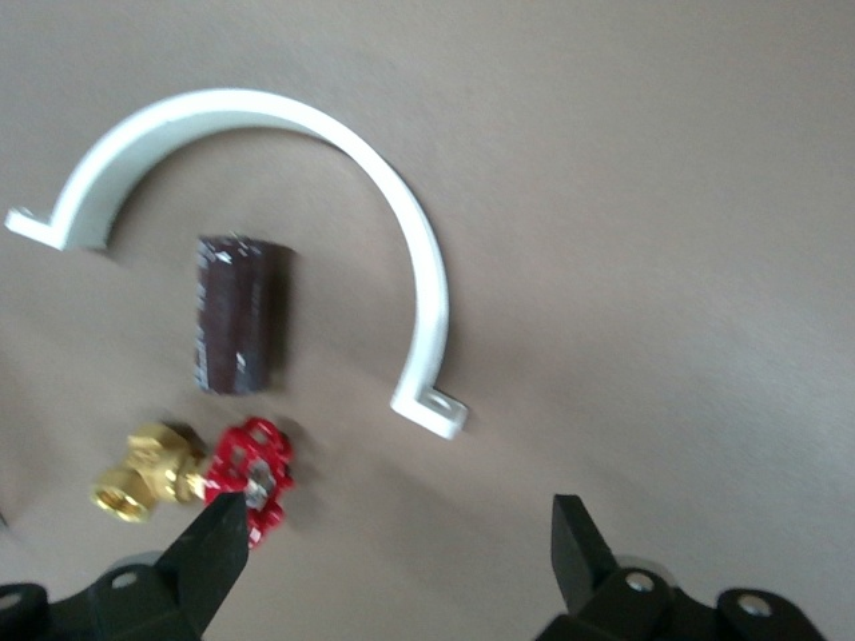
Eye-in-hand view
1. For a 2.2 inches opening, is the dark electrolytic capacitor narrow enough? True or false?
true
